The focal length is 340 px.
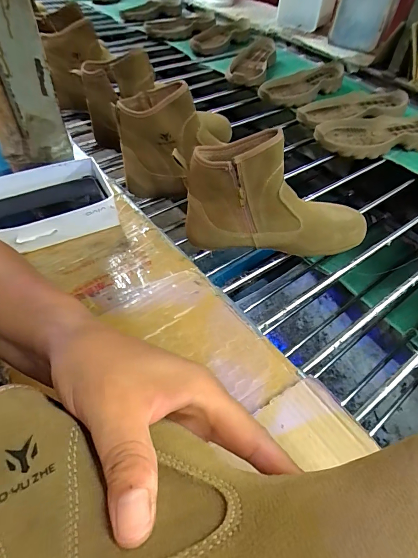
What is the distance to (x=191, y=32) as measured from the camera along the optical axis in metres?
1.028

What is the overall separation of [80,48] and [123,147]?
0.308 metres

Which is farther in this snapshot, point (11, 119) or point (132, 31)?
point (132, 31)

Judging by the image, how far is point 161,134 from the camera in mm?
486

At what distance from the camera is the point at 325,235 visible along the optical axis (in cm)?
45.7

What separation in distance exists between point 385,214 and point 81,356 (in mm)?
1114

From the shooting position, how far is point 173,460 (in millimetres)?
143

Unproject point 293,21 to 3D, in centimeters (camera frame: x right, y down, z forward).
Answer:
(27.4, -83.0, 109.6)

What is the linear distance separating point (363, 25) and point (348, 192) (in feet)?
1.460

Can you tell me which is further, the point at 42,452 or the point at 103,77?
the point at 103,77

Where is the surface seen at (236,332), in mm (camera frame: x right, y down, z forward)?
(29, 57, 364)

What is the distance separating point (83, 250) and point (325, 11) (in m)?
1.156

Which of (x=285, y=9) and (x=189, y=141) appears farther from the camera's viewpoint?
(x=285, y=9)

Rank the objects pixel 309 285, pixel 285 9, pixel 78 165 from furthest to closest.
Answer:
pixel 285 9
pixel 309 285
pixel 78 165

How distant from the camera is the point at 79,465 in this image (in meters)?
0.145

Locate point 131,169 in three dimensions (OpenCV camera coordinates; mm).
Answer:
(-120, -169, 525)

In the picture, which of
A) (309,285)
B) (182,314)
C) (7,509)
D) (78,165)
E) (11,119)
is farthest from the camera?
(309,285)

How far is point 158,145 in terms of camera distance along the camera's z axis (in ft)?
1.638

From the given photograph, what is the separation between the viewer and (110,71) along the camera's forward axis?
559mm

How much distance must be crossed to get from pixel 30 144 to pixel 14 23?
125 millimetres

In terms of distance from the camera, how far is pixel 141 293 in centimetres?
39.4

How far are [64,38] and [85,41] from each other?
3.8cm

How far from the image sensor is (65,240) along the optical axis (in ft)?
1.446
